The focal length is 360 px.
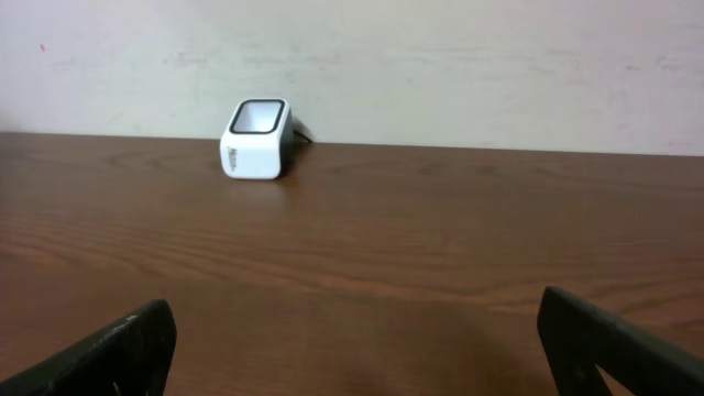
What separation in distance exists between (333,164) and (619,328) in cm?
49.2

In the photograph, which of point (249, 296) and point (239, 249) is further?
point (239, 249)

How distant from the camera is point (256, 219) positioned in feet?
1.421

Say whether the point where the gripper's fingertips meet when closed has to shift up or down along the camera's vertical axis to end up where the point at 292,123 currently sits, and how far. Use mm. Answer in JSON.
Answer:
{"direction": "up", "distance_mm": 148}

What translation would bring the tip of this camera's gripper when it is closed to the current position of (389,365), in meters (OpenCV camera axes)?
(0.030, 0.089, 0.166)

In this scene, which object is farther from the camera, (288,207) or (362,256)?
(288,207)

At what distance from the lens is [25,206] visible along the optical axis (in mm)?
485

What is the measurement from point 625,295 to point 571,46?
0.344m

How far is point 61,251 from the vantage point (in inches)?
15.56

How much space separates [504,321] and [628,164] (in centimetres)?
38.2

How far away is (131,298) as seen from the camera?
0.330 meters

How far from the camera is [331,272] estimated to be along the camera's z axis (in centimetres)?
34.8

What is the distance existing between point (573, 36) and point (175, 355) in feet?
1.927

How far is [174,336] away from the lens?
3.76 inches

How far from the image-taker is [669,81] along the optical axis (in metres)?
0.481

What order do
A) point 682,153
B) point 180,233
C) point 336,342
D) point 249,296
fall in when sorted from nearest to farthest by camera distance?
point 336,342, point 249,296, point 180,233, point 682,153

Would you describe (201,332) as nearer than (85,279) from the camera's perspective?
Yes

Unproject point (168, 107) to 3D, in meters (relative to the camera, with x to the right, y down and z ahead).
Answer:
(-0.326, -0.162, 0.644)

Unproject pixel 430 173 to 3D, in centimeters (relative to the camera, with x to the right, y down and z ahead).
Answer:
(11.7, -3.3, 51.2)

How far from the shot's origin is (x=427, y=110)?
55.9 cm

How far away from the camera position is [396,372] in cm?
25.7

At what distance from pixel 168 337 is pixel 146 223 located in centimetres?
39.8

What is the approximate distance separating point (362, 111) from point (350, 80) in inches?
2.06

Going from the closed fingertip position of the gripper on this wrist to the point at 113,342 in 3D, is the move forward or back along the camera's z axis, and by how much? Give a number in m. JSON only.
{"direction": "back", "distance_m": 0.024}

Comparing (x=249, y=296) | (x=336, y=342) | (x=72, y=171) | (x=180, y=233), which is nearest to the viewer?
(x=336, y=342)

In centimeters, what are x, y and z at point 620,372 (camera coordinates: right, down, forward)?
(5.3, 3.4, 6.9)

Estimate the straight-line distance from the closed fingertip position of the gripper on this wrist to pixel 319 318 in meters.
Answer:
0.219
